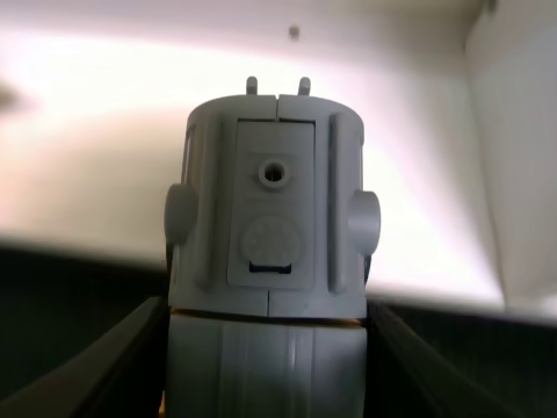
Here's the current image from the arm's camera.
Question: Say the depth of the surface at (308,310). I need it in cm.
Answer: 7.6 cm

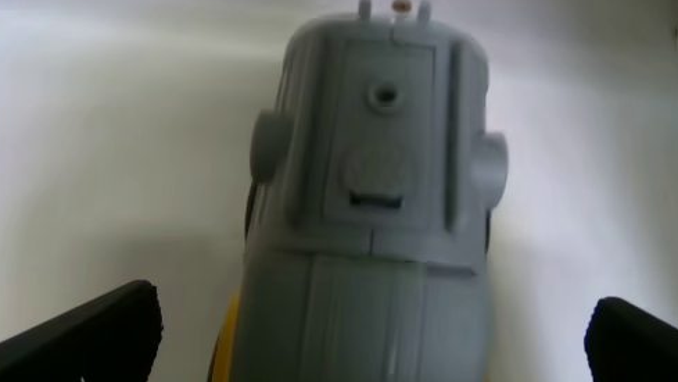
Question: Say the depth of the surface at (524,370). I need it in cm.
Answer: 12.2 cm

